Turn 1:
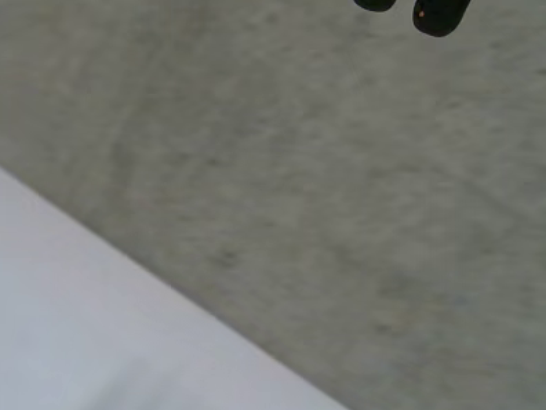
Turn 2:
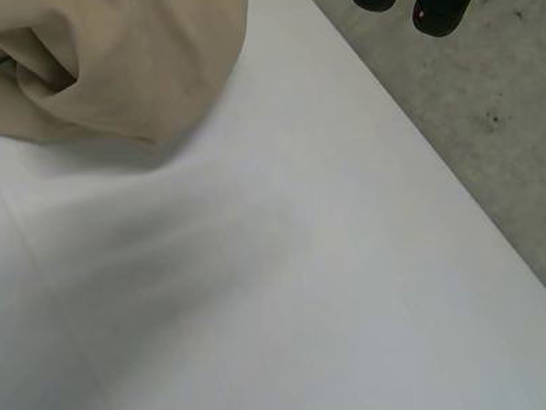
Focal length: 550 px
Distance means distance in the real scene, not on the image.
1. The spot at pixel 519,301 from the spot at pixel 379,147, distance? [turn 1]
227 millimetres
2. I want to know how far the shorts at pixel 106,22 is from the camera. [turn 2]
347 millimetres
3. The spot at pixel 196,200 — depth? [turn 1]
683 millimetres
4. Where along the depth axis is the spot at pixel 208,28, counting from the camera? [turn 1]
644 millimetres
